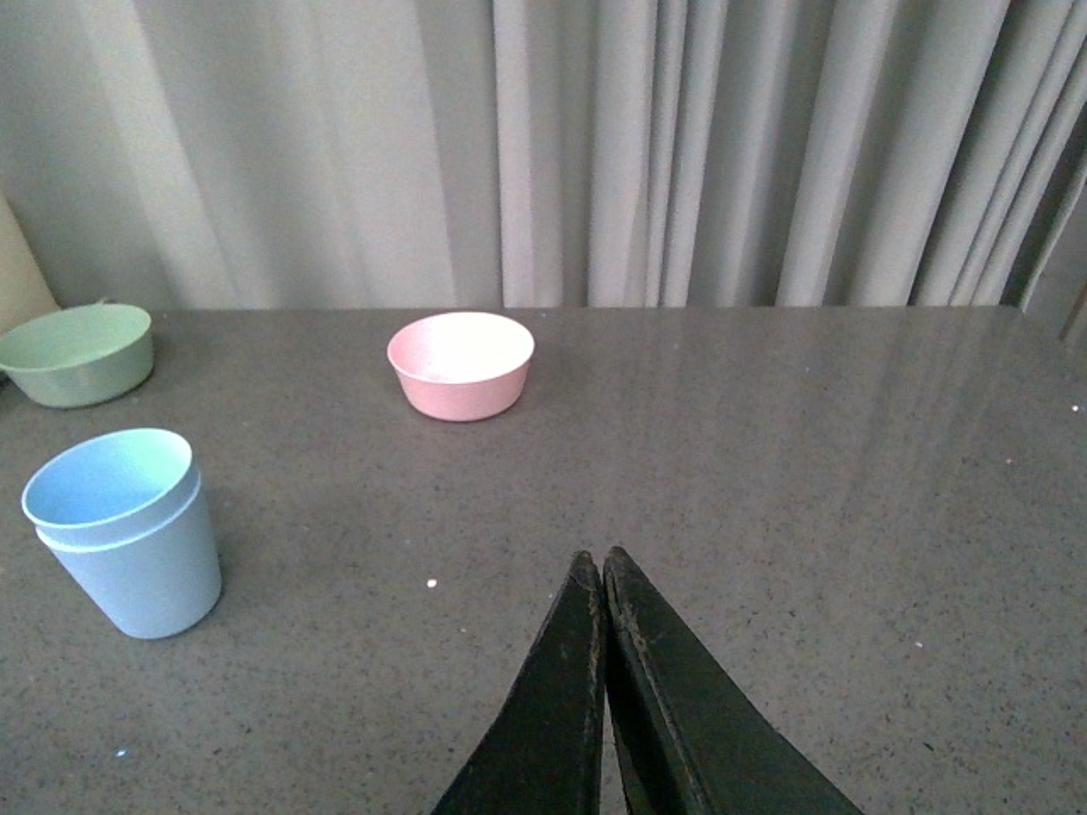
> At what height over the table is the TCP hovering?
22.9cm.
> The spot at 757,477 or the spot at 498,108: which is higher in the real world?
The spot at 498,108.
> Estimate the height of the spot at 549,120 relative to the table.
18.9cm.
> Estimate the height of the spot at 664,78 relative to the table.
22.7cm.
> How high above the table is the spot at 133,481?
6.9cm.
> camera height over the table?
30.3cm.
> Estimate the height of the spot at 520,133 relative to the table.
18.1cm.
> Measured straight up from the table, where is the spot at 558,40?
25.4cm.
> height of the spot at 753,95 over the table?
20.9cm.
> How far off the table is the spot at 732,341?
0.0cm.
